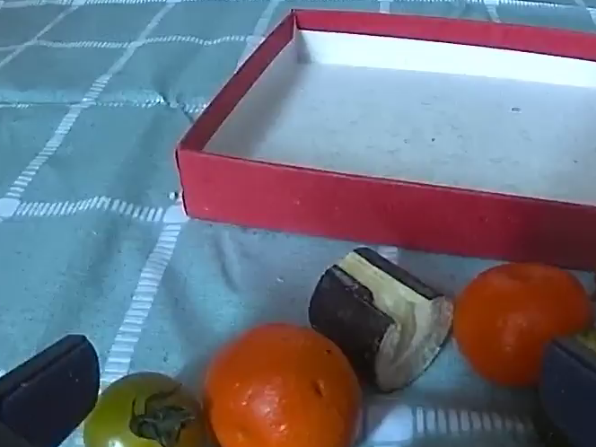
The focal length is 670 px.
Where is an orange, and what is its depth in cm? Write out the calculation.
Position in the image: (285, 398)
Endpoints: (207, 401), (361, 401)
Span in pixels = 361 - 207 = 154 px
Real span ≈ 3.9 cm
Depth = focal length · real span / span in pixels = 670 · 3.9 / 154 = 17.0 cm
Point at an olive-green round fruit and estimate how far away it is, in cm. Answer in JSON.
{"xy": [146, 423], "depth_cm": 15.5}
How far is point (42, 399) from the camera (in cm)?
10.3
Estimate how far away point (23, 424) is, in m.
0.097
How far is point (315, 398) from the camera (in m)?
0.158
